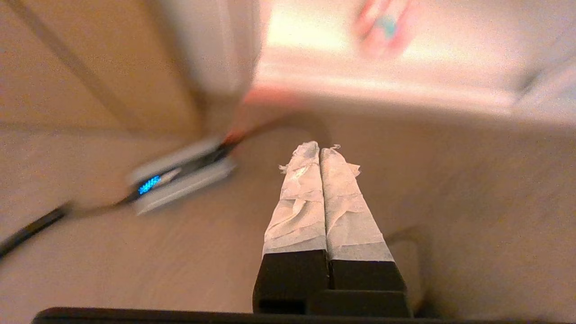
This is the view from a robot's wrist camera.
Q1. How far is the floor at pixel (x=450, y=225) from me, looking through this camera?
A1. 73.9 cm

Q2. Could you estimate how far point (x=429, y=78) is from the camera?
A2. 80.0 cm

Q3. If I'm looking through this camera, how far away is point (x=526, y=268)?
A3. 71.9 cm

